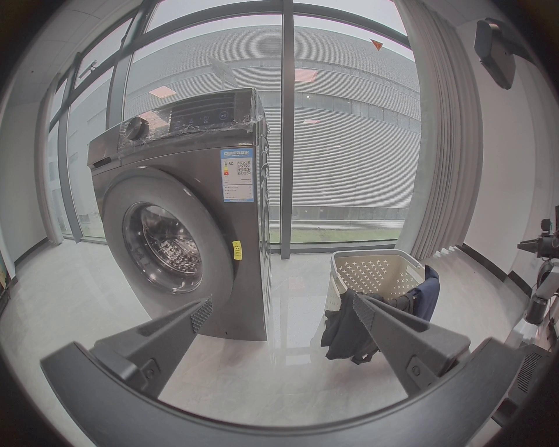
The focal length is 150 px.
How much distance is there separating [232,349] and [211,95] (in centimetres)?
81.7

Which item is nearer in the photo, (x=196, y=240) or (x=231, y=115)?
(x=231, y=115)

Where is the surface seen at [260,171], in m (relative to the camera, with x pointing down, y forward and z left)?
(-0.114, 0.321, 0.041)

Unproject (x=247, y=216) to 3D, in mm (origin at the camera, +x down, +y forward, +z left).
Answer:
(-16, 322, 68)

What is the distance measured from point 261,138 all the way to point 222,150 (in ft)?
0.328

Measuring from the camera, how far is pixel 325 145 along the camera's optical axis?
968 millimetres

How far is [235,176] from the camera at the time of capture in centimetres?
28.9

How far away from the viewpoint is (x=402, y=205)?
3.750ft

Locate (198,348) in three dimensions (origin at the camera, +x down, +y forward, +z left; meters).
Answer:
(0.523, 0.472, 0.338)

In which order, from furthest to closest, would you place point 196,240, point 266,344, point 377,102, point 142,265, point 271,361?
1. point 377,102
2. point 266,344
3. point 271,361
4. point 142,265
5. point 196,240

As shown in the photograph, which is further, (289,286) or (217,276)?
(289,286)

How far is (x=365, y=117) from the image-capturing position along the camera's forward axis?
0.875 m

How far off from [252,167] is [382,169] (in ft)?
3.931

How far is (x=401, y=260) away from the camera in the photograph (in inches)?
21.66

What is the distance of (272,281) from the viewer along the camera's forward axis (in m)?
0.894

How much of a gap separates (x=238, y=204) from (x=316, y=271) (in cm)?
83.3

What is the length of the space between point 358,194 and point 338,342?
104.6 centimetres

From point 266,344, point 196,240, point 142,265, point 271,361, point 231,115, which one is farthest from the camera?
point 266,344

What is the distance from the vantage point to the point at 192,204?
269 millimetres

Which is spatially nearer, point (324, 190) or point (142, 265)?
point (142, 265)

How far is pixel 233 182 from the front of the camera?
29.4 cm

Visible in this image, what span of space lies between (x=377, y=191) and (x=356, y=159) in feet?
1.077

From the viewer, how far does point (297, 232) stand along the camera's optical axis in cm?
121.9
